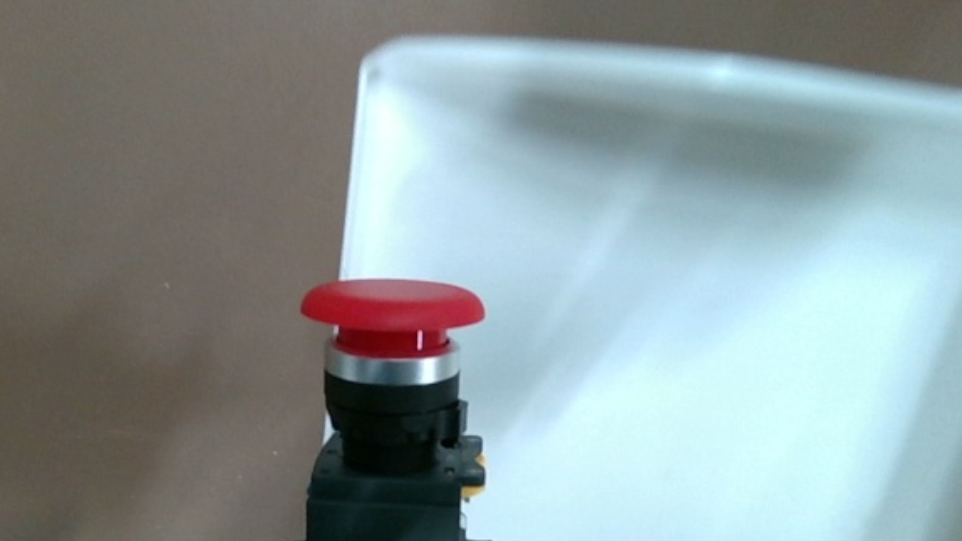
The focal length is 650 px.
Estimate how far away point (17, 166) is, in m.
0.31
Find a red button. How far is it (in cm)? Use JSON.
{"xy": [386, 319], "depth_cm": 13.2}
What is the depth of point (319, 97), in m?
0.32
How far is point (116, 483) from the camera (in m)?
0.36
